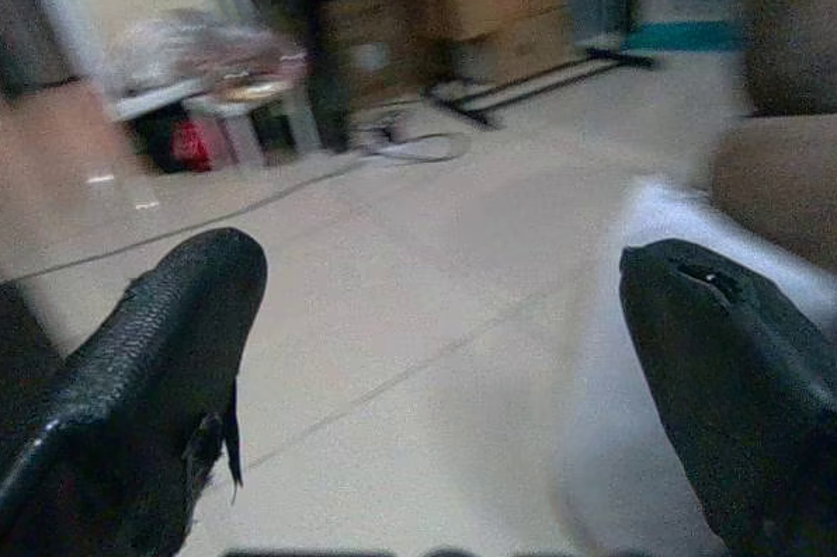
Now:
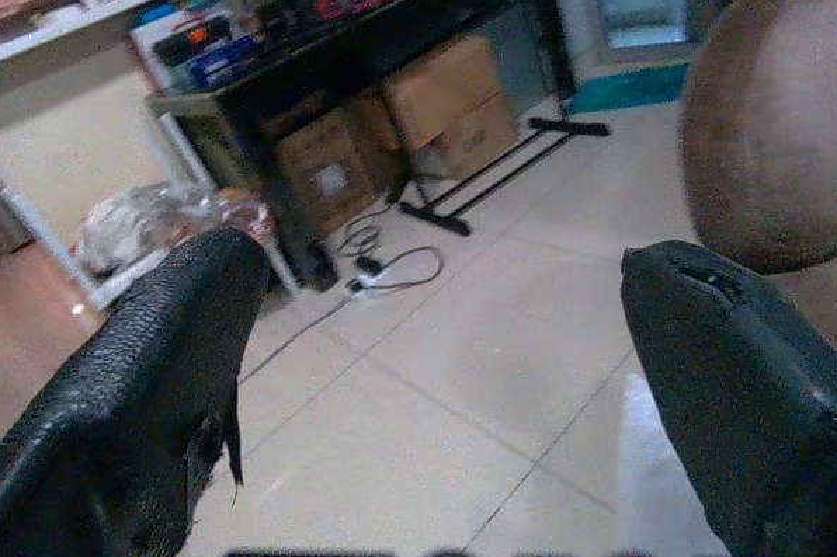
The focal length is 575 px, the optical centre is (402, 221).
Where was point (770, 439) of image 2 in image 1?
on the gripper
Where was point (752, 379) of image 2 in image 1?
on the gripper
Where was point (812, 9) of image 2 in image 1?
out of view
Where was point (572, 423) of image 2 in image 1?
[551, 290]
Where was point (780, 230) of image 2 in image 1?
[819, 65]
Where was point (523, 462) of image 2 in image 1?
[493, 313]
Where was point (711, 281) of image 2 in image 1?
on the gripper
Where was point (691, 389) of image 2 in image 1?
on the gripper
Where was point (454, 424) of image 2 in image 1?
[435, 274]
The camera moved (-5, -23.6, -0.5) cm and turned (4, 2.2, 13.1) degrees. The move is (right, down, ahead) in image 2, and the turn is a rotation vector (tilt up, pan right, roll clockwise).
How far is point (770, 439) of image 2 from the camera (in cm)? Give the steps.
In image 1: it moves with the camera, so can't triangulate
Depth by eye ≈ 6.5 cm
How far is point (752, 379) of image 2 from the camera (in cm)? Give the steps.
In image 1: it moves with the camera, so can't triangulate
Depth by eye ≈ 6.8 cm
